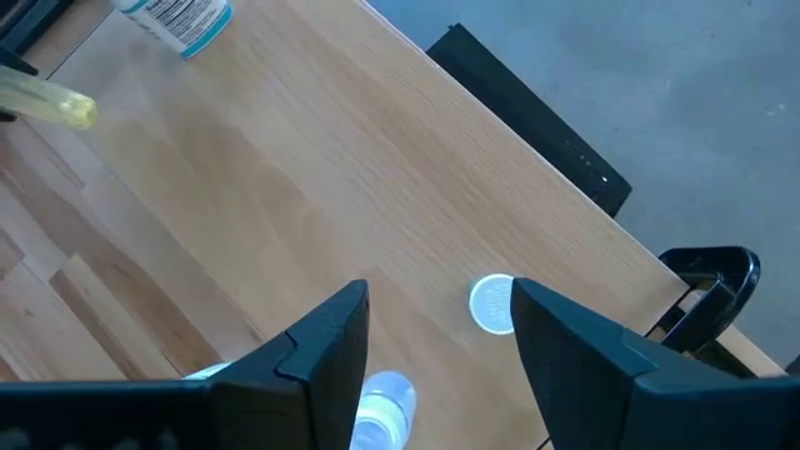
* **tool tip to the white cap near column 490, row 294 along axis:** 6 cm
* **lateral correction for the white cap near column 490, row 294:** right
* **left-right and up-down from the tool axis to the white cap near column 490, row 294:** right: 3 cm / down: 4 cm
